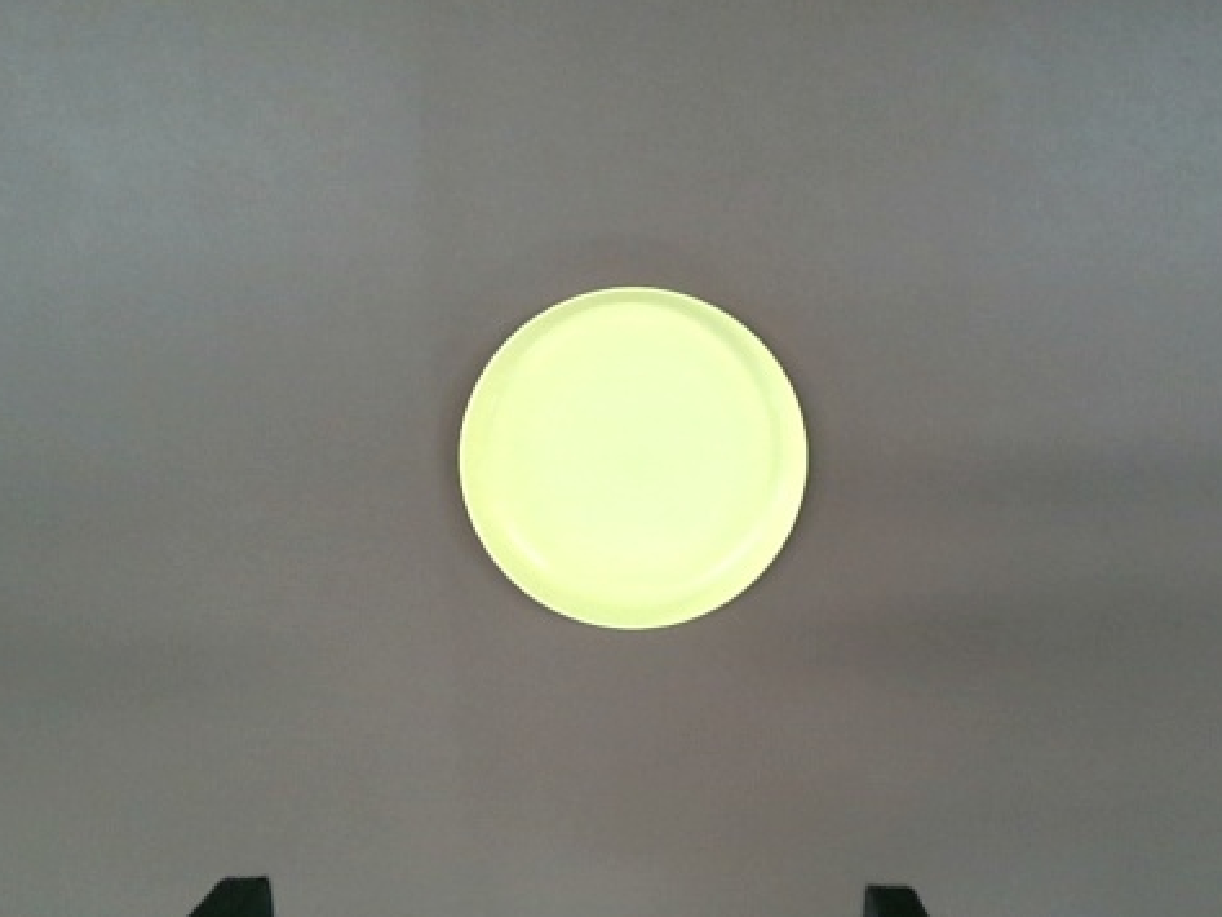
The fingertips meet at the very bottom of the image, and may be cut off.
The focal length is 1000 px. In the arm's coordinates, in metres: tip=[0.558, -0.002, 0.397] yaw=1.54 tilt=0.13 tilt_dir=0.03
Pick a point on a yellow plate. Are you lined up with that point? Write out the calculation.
Yellow plate: at (634, 424)
Where the gripper would land: (611, 477)
Gap right in the image ~ 0.013 m
Gap up in the image ~ 0.028 m
Image right, in the arm's axes = (cos(yaw), sin(yaw)) = (cos(1.54), sin(1.54)) = (0.031, 1.000)
Image up, in the arm's axes = (-sin(yaw), cos(yaw)) = (-1.000, 0.031)
Move = gap right * image right + gap up * image up = 0.013 * (0.031, 1.000) + 0.028 * (-1.000, 0.031) = (-0.028, 0.014) m
New position = tip + move = (0.558, -0.002) + (-0.028, 0.014) = (0.530, 0.012) m
Distance to move = sqrt((-0.028)**2 + 0.014**2) = 0.031 m
Lined up (within 0.02 m)? 0.031 >= 0.02, so no
